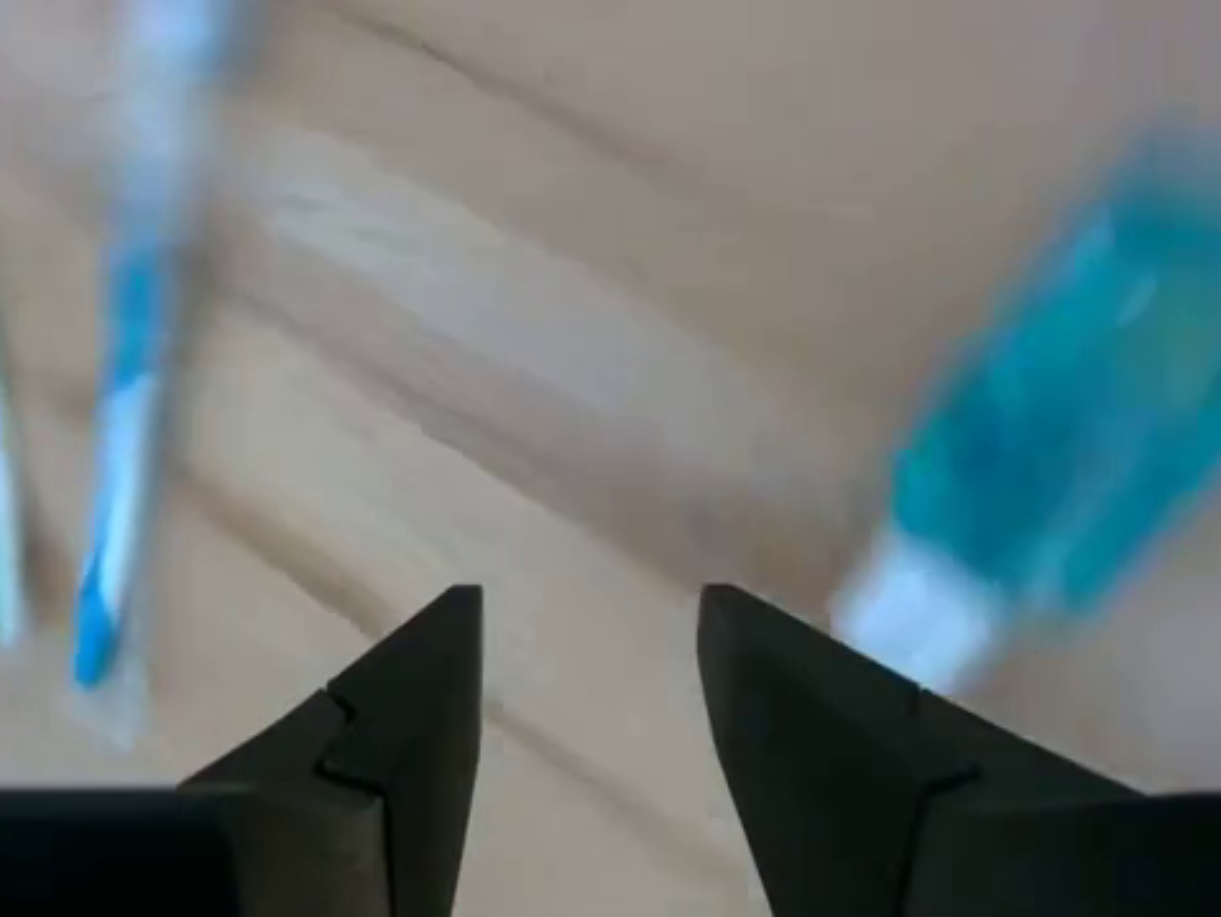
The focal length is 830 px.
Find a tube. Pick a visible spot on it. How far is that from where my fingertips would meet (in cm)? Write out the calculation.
Where the fingertips would meet: at (586, 614), depth ≈ 11.0 cm
Tube: at (1079, 448), depth ≈ 13.6 cm
Ahead = object depth - fingertip depth = 13.6 - 11.0 = 2.6 cm
Right of the fingertips ≈ 8.4 cm
Down from the fingertips ≈ -2.3 cm
Straight-line distance = sqrt(ahead^2 + right^2 + down^2) = sqrt(2.6^2 + 8.4^2 + (-2.3)^2) = 9.1 cm
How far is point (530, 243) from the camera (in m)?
0.170
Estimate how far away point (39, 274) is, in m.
0.219
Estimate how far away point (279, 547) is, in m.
0.194
